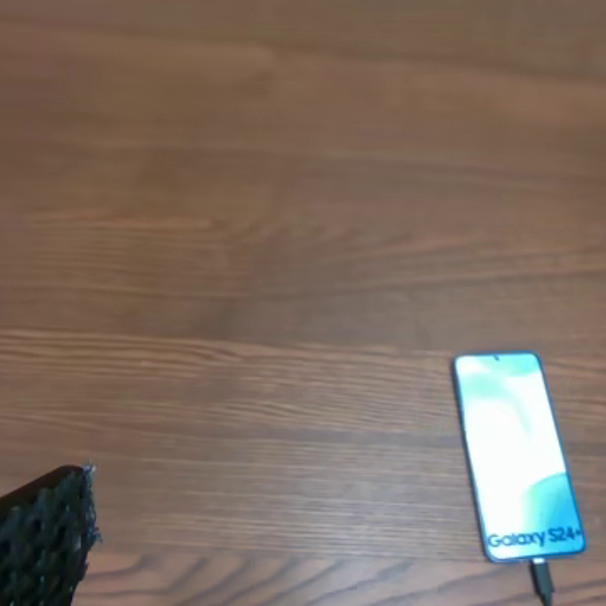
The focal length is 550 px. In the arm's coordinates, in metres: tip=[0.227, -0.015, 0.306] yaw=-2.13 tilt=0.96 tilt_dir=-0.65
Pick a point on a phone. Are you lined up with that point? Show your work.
Phone: at (522, 489)
Where the gripper would land, going straight down: (297, 572)
Gap right in the image ≈ 0.165 m
Gap up in the image ≈ 0.057 m
Image right, in the arm's axes = (cos(yaw), sin(yaw)) = (cos(-2.13), sin(-2.13)) = (-0.531, -0.848)
Image up, in the arm's axes = (-sin(yaw), cos(yaw)) = (0.848, -0.531)
Move = gap right * image right + gap up * image up = 0.165 * (-0.531, -0.848) + 0.057 * (0.848, -0.531) = (-0.039, -0.170) m
Target = tip + move = (0.227, -0.015) + (-0.039, -0.170) = (0.188, -0.185) m
Distance to move = sqrt((-0.039)^2 + (-0.170)^2) = 0.174 m
Lined up (within 0.02 m)? 0.174 >= 0.02, so no
